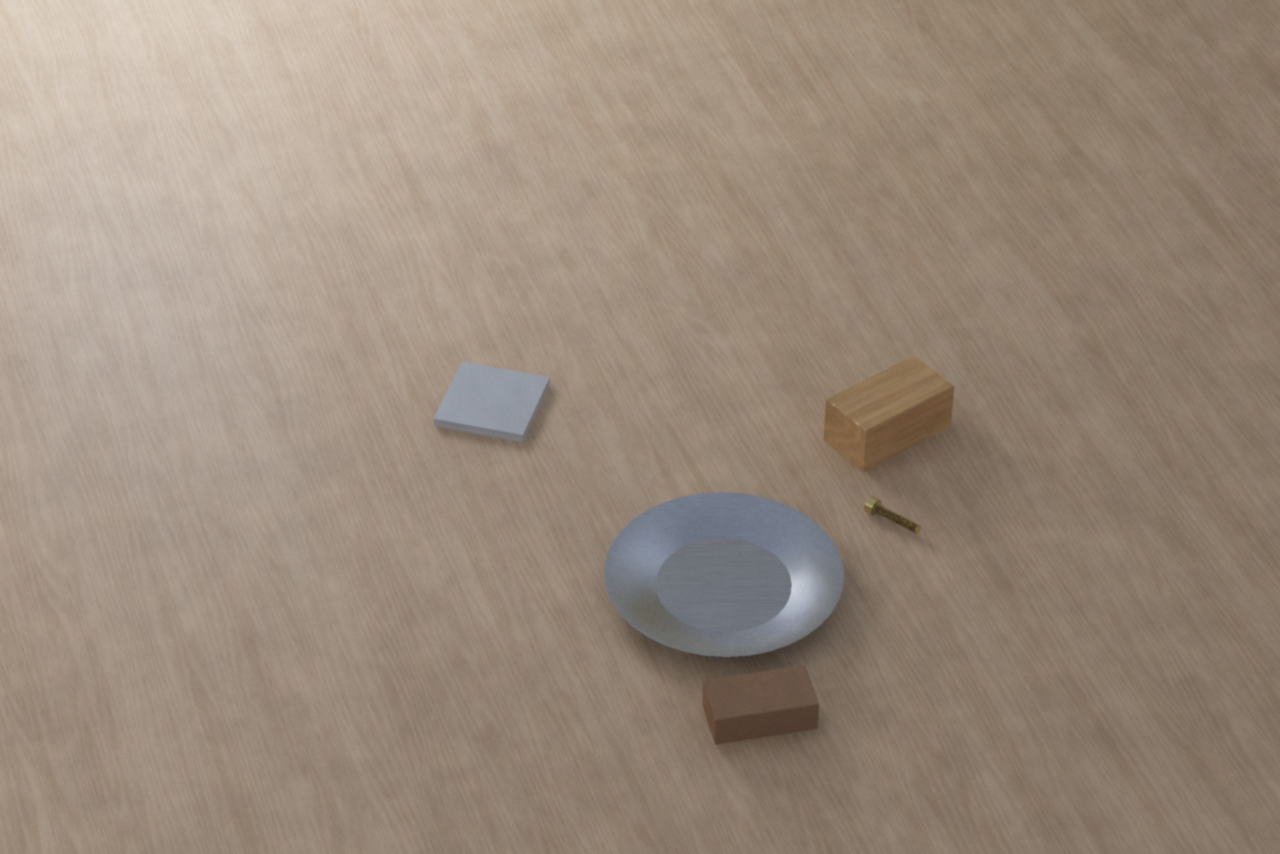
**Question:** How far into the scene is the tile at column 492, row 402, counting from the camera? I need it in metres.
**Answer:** 2.76

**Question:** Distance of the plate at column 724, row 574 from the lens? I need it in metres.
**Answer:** 2.61

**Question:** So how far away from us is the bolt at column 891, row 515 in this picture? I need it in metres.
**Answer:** 2.65

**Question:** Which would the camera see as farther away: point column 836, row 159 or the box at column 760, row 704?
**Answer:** point column 836, row 159

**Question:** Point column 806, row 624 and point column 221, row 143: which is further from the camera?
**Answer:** point column 221, row 143

